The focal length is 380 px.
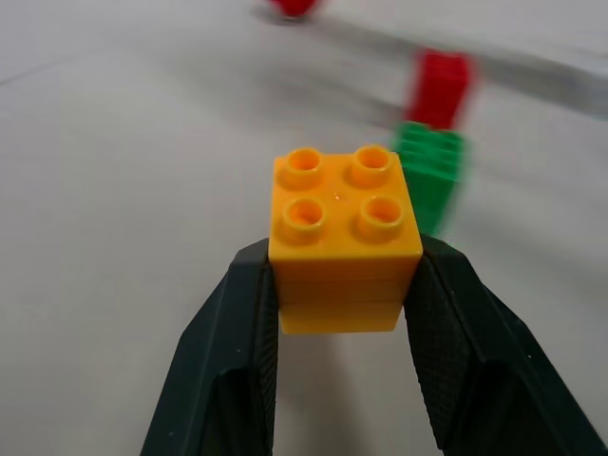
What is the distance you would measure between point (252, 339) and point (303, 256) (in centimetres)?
2.2

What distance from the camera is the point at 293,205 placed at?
81mm

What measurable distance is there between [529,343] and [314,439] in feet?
0.214

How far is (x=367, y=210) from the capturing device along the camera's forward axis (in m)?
0.081

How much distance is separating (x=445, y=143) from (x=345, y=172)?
3.24 inches

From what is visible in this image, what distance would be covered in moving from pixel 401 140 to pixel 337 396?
10.1 cm

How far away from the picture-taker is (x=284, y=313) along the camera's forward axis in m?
0.095

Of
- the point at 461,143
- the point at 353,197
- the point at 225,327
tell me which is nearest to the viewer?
the point at 225,327

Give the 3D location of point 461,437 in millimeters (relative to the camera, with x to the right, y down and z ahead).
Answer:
(28, 38, 66)

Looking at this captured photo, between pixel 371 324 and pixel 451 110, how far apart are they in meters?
0.154

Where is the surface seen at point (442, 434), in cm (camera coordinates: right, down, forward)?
(2.6, 3.9, 6.9)

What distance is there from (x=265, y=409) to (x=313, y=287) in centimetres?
2.9

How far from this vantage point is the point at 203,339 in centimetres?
6.4

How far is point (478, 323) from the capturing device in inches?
2.44

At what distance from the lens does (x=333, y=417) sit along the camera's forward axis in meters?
0.103

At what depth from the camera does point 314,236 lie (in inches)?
3.07

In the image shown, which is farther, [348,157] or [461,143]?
[461,143]

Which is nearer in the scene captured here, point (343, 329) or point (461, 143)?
point (343, 329)

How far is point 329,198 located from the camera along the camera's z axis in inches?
3.42

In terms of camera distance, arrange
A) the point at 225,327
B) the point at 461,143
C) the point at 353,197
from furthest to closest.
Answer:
the point at 461,143 > the point at 353,197 > the point at 225,327

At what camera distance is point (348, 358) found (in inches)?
4.35

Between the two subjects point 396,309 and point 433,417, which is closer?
point 433,417

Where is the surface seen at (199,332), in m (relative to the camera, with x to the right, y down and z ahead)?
(-0.018, 0.019, 0.065)
